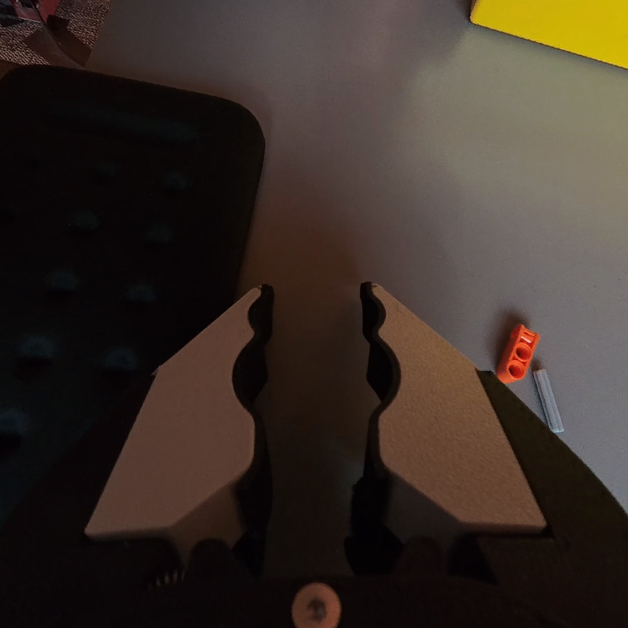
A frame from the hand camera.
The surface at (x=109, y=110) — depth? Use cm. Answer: 15.4 centimeters
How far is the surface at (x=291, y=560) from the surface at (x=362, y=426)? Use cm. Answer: 4.8 centimeters
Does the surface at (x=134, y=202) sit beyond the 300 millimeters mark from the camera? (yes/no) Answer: no
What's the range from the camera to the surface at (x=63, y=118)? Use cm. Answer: 15.2 centimeters
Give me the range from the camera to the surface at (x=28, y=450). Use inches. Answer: 4.4 inches
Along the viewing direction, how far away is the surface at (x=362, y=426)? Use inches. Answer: 5.7 inches
